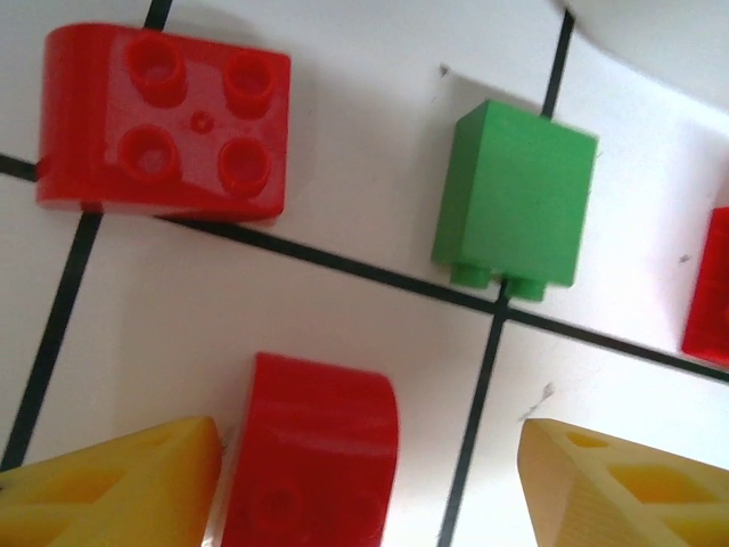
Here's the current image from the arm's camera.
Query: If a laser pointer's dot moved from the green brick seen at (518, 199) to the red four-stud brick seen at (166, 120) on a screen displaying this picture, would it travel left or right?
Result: left
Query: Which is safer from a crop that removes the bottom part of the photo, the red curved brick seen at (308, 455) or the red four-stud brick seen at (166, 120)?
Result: the red four-stud brick
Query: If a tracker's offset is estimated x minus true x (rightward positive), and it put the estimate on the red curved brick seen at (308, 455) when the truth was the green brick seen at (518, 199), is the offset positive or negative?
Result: negative
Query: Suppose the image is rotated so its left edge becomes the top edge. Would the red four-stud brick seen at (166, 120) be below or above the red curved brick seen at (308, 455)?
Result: above
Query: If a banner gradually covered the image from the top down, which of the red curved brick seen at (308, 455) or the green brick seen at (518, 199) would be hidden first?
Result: the green brick
